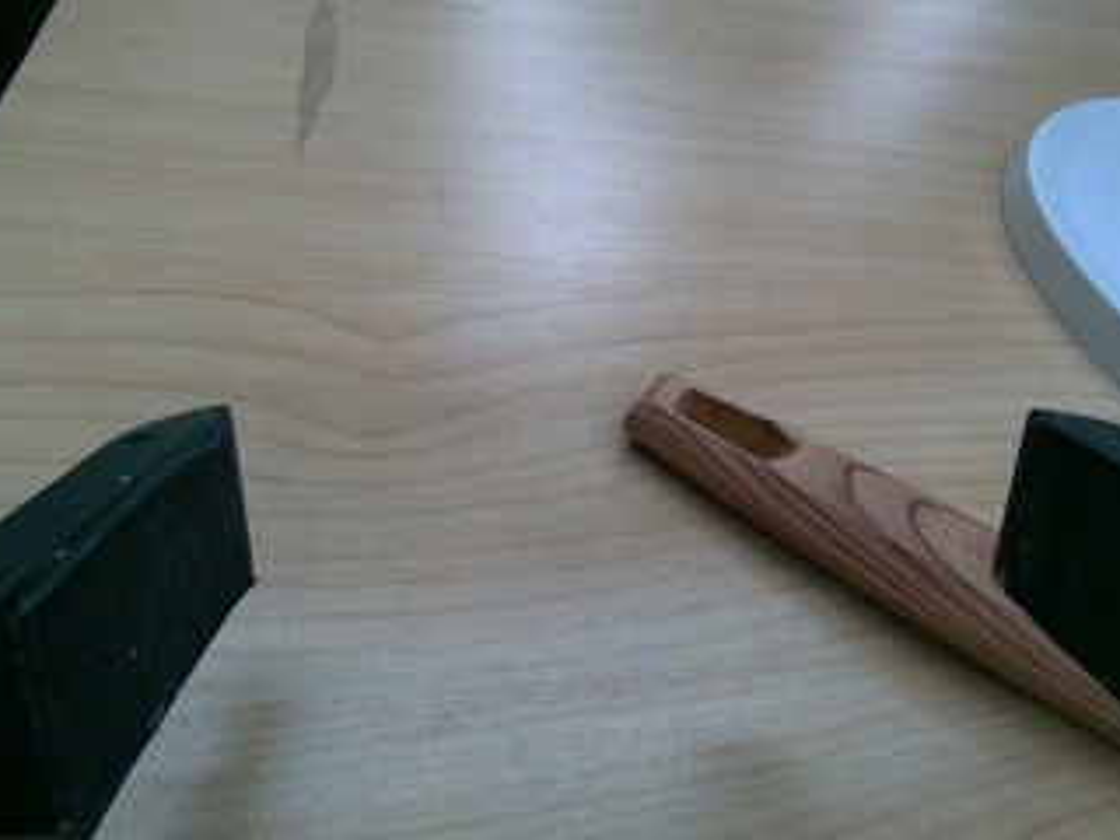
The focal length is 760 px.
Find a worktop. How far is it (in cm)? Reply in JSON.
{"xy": [502, 264], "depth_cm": 18.0}
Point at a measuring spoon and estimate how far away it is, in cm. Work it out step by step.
Location: (855, 526)
Edges: (910, 617), (969, 518)
Size in the image = √((969 - 910)² + (617 - 518)²) = 115 px
Physical size ≈ 2.0 cm
Depth = focal length × physical size / size in the image = 760 × 2.0 / 115 = 13.2 cm
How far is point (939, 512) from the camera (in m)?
0.133
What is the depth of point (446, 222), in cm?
18.7
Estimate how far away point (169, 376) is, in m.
0.144
